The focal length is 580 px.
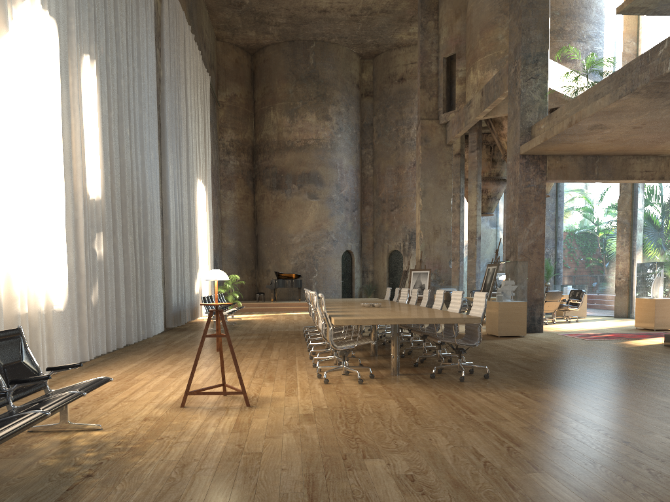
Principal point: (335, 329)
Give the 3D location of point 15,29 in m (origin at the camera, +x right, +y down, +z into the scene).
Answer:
(-3.43, -3.22, 6.17)

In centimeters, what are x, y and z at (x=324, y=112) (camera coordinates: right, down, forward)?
(-44, -945, 2515)

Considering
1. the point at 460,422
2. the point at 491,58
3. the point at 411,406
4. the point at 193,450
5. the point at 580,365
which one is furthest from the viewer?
the point at 491,58

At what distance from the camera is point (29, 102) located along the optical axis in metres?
6.29

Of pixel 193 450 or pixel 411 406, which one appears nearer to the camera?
pixel 193 450

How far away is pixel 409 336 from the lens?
10.5 meters

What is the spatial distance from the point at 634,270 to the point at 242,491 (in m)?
32.6

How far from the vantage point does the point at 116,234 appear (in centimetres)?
943

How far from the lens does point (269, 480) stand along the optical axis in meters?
3.37

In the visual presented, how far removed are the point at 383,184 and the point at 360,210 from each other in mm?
1591

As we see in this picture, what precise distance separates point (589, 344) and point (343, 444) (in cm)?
775

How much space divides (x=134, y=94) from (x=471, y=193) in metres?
11.3

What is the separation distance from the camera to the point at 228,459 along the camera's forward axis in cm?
376

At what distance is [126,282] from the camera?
33.0ft

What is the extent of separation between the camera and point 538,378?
6765 millimetres

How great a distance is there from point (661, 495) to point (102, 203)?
834 centimetres

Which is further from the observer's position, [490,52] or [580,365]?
[490,52]

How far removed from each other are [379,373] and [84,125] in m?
5.40

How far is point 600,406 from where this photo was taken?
5.24 metres

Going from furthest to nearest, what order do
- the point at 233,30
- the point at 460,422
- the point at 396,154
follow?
1. the point at 396,154
2. the point at 233,30
3. the point at 460,422

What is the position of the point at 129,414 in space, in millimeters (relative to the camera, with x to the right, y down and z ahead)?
(-1828, 759, 5107)

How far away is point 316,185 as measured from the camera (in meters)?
25.3
